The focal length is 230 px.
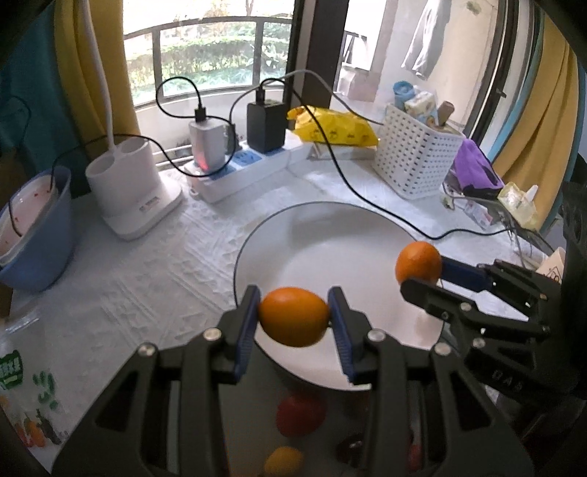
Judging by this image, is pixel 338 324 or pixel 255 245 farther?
pixel 255 245

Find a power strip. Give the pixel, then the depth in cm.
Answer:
(242, 168), 25.9 cm

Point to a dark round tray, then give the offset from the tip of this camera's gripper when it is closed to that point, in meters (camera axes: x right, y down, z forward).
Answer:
(256, 396), offset (-0.024, 0.076, -0.003)

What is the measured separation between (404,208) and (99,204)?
1.288ft

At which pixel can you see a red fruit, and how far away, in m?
[301, 415], 0.102 m

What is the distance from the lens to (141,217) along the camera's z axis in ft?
0.689

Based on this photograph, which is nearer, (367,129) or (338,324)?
(338,324)

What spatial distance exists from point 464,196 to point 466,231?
9.9 centimetres

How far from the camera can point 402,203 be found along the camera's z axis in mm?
289

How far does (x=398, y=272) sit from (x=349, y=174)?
210 millimetres

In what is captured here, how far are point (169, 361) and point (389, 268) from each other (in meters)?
0.199

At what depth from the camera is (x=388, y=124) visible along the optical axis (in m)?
0.275

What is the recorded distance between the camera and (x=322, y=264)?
0.205 m

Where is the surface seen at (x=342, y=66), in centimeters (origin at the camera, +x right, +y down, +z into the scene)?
(44.5, -150.2, 151.6)

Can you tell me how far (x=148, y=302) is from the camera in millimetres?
162

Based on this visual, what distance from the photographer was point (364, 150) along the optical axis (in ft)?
1.121

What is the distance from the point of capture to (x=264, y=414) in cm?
11.9

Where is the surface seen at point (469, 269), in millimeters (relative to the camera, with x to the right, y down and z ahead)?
(132, 24, 129)

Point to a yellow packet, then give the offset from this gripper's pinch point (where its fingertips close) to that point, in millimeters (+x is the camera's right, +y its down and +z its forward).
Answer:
[332, 126], offset (62, -203, 177)

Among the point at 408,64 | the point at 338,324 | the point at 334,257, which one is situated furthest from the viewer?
the point at 408,64

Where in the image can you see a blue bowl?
[32, 234]

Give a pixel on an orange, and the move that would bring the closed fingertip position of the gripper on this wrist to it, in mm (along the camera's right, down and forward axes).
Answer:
(293, 316), offset (1, 2, -31)

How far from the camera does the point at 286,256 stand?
0.203 m
